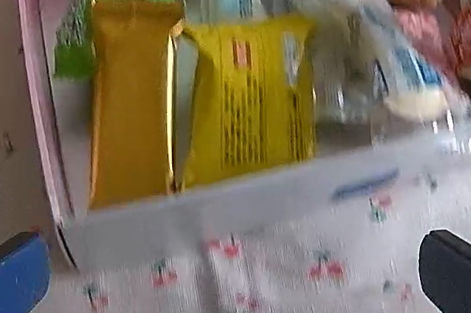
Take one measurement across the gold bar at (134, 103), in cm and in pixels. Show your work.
Real size ≈ 3.4 cm
Opposite edges: (92, 103), (171, 104)
Apparent size = √((171 - 92)² + (104 - 103)²) = 79 px
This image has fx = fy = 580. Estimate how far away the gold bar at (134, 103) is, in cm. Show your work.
Distance = focal length × real size / apparent size = 580 × 3.4 / 79 = 25.0 cm
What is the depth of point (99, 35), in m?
0.248
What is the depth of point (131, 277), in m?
0.228
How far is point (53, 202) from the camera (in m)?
0.192
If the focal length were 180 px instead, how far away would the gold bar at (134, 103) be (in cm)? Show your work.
Distance = focal length × real size / apparent size = 180 × 3.4 / 79 = 7.7 cm
